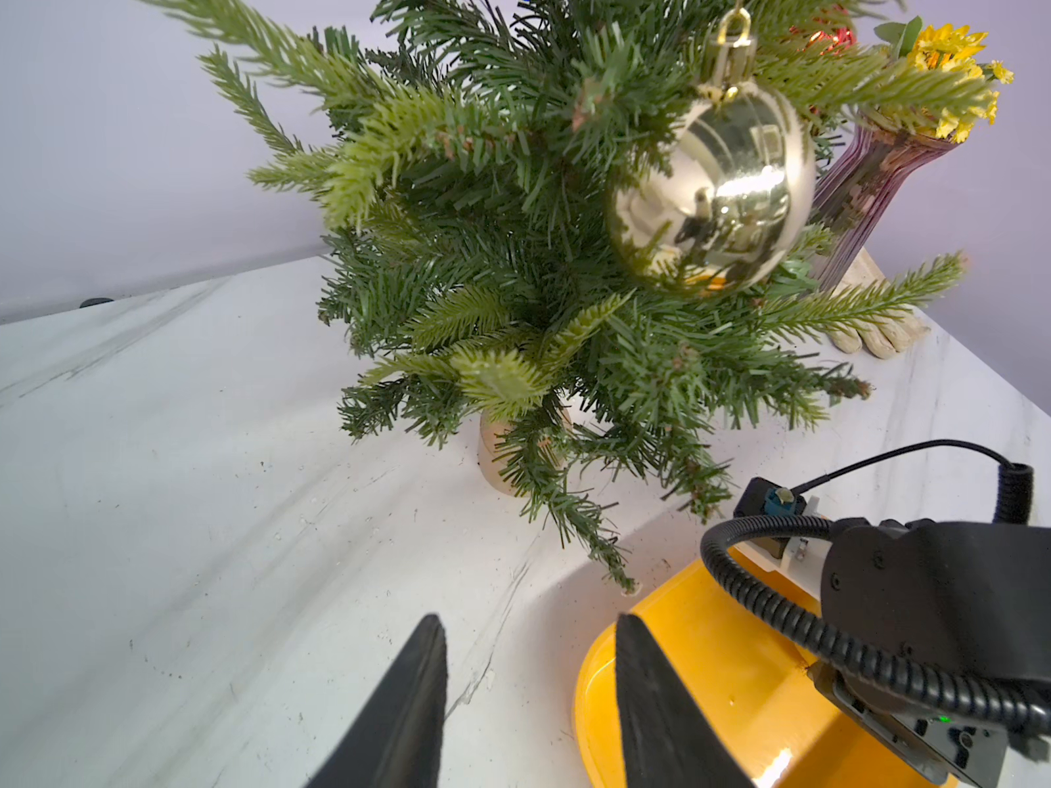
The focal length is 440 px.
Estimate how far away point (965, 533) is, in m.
0.14
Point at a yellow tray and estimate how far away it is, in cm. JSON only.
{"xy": [786, 734], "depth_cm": 31.1}
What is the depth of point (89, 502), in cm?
32.7
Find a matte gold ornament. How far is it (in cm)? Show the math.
Location: (703, 225)
Opposite edges: (678, 136), (807, 218)
Apparent span = √((807 - 678)² + (218 - 136)²) = 153 px
Physical span ≈ 4.3 cm
Depth = focal length × physical span / apparent span = 440 × 4.3 / 153 = 12.4 cm
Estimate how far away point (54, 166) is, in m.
0.36
